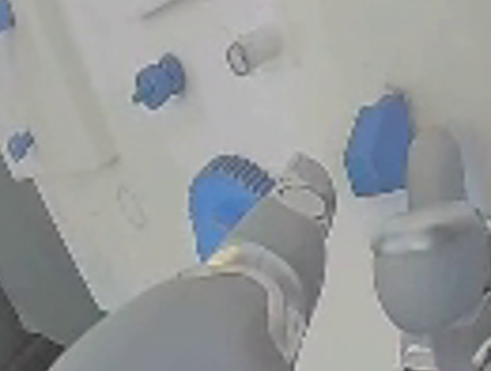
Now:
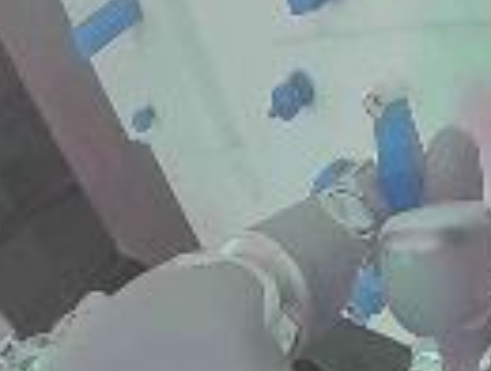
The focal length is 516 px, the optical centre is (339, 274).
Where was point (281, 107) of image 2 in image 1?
[145, 92]
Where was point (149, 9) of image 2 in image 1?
[21, 12]
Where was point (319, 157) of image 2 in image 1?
[196, 156]
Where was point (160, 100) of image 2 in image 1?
[38, 121]
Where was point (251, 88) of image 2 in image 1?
[122, 88]
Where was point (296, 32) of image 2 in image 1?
out of view
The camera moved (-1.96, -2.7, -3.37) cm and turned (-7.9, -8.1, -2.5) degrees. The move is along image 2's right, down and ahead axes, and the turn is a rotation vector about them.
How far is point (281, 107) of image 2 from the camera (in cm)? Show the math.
In image 1: (145, 92)
Lens distortion: too large to triangulate
Estimated depth ≈ 21.7 cm
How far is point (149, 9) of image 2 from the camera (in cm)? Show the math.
In image 1: (21, 12)
Lens distortion: too large to triangulate
Estimated depth ≈ 25.0 cm
